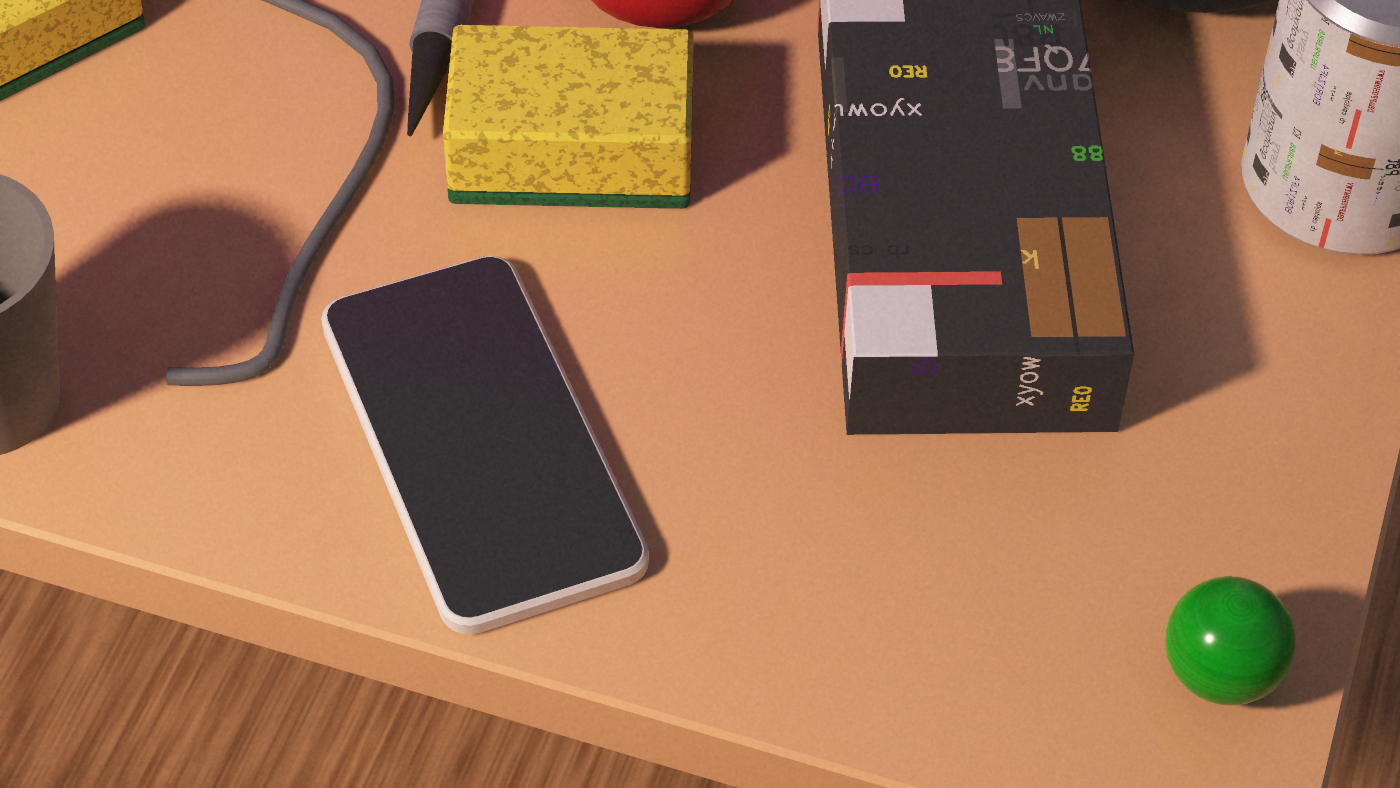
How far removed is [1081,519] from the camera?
0.95 metres

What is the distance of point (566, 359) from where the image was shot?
3.239ft

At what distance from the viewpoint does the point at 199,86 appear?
1065 mm

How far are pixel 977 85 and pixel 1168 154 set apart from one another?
0.281 feet

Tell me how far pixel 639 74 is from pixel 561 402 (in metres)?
0.13

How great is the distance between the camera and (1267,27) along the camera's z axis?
1.09m

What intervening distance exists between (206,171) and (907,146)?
252 mm

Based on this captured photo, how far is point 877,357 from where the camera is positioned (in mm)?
936

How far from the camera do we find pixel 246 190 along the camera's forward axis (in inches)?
40.68

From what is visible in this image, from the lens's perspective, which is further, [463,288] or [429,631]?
[463,288]

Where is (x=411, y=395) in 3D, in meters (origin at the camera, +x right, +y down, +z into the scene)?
(-0.096, 0.001, 0.966)

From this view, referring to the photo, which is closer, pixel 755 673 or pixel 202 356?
pixel 755 673

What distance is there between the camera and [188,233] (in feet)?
3.35

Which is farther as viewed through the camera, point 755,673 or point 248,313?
point 248,313

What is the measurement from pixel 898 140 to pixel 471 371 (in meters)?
0.17

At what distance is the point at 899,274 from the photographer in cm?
95.7

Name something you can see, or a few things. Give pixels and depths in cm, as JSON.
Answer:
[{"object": "ball", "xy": [1230, 640], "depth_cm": 87.6}, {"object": "sponge", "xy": [569, 116], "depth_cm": 100.8}]

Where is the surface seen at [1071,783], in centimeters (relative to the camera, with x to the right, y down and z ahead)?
(11.4, 11.9, 88.7)
